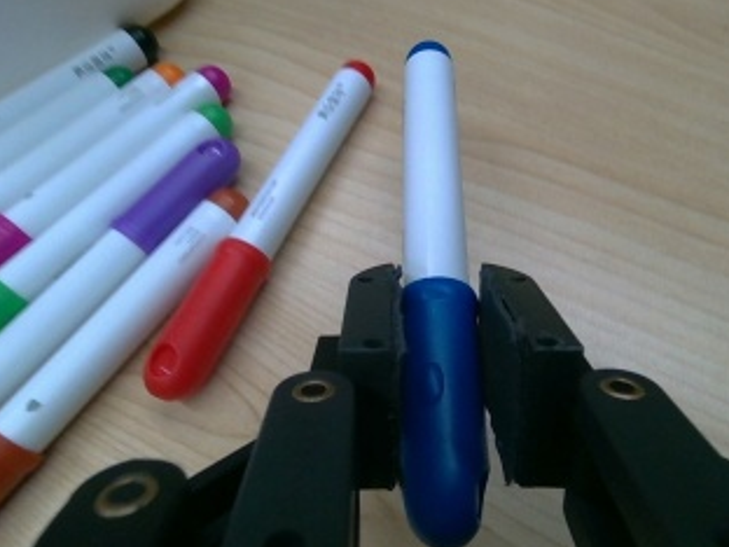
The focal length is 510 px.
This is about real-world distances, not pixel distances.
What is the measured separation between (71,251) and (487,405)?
13.2 centimetres

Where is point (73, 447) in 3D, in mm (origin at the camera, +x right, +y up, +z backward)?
(-78, -47, -141)

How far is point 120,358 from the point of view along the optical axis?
0.145m

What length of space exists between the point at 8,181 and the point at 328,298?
0.111m

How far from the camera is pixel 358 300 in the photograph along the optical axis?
0.089 meters

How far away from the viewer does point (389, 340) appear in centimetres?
7.5

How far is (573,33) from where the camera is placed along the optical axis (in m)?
0.210

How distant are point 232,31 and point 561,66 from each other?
14.1 cm

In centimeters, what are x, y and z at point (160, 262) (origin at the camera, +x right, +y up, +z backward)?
(-5.9, 0.3, -15.1)

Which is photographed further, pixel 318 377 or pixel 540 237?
pixel 540 237

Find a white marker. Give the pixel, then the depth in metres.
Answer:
(435,167), 0.136 metres

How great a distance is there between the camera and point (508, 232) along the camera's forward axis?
0.537 ft

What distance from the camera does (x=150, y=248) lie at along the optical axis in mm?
157

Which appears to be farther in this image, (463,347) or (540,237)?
(540,237)

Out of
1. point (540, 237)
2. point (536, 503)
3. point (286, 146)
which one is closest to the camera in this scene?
point (536, 503)

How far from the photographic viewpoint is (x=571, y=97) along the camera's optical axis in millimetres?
192

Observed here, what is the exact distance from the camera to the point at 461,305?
0.312 ft

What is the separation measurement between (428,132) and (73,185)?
11.5 cm
